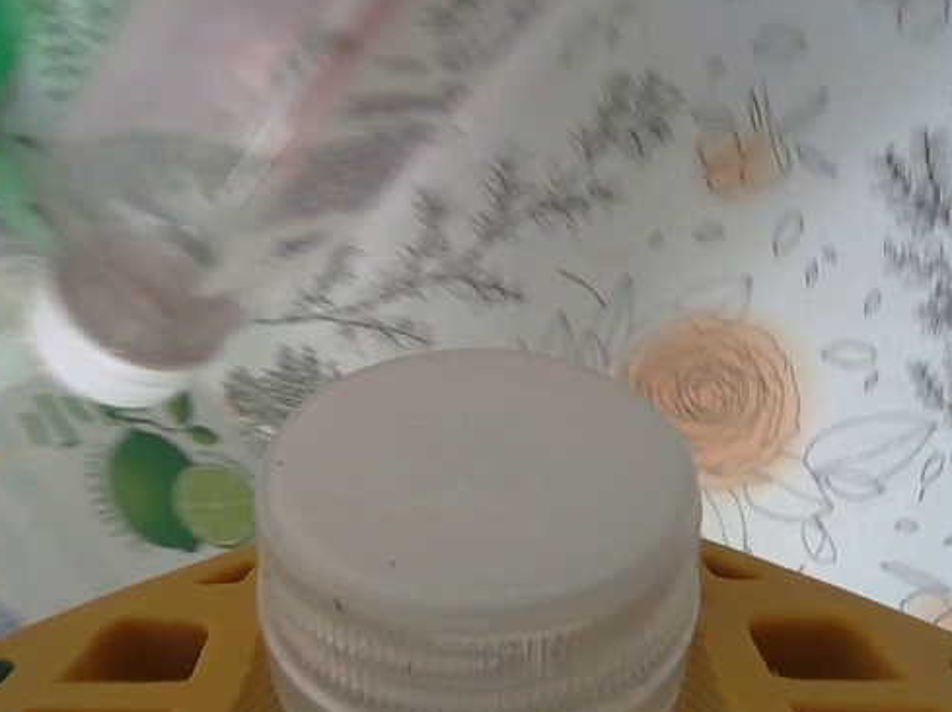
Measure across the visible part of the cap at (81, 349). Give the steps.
True size ~ 3.2 cm
Endpoints: (30, 314), (159, 401)
Apparent size = sqrt((159 - 30)**2 + (401 - 314)**2) = 156 px
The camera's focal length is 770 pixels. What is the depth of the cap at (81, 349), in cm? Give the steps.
Depth = focal length * true size / apparent size = 770 * 3.2 / 156 = 15.8 cm
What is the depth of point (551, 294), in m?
0.174
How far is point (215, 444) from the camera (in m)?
0.200
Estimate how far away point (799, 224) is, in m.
0.152
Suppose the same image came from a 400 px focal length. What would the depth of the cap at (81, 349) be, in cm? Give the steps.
Depth = focal length * true size / apparent size = 400 * 3.2 / 156 = 8.2 cm
